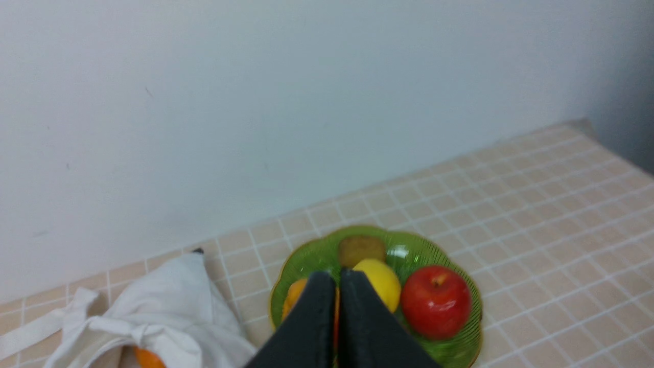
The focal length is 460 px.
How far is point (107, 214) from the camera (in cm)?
56.9
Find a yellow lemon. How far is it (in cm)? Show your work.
Pixel: (382, 277)
Endpoints: (364, 259), (399, 299)
Apparent span = √((399 − 364)² + (299 − 259)²) = 53 px
Physical span ≈ 6.3 cm
Depth = focal length × physical span ÷ apparent span = 460 × 6.3 ÷ 53 = 54.7 cm
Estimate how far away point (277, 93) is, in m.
0.58
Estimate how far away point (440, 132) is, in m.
0.80
